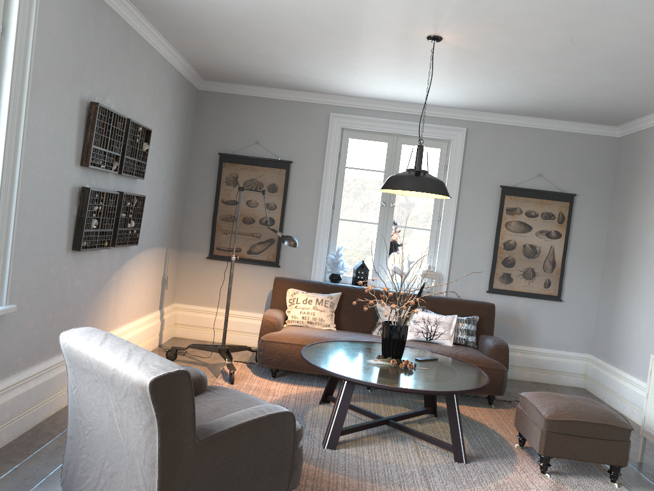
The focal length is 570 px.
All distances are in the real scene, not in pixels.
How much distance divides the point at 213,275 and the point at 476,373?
3180 millimetres

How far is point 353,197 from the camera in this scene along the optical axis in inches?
239

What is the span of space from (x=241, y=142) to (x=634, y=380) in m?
4.43

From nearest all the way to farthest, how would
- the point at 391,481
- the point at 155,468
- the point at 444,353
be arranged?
the point at 155,468 < the point at 391,481 < the point at 444,353

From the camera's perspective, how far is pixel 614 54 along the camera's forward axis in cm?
377

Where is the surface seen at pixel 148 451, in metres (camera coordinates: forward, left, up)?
(2.08, 0.66, -0.77)

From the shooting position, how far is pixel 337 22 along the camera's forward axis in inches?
150

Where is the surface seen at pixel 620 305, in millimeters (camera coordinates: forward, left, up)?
(5491, -2845, -615)

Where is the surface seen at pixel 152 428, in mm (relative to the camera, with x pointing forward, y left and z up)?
(2053, 633, -674)

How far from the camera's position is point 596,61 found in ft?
13.0

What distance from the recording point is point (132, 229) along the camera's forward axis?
14.7ft

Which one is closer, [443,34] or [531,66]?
[443,34]

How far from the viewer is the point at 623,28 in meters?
3.34

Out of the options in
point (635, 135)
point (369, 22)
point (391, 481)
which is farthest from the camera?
point (635, 135)

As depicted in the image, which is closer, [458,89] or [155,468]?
[155,468]

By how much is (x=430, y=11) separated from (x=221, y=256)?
11.5ft

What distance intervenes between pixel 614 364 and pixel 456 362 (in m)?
2.24

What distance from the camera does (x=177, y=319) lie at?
6065 millimetres

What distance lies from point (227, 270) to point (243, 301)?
371mm

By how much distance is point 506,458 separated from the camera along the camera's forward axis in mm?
3688

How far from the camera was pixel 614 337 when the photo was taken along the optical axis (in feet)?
18.1

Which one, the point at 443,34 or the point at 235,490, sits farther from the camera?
the point at 443,34

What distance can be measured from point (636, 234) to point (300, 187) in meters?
3.32
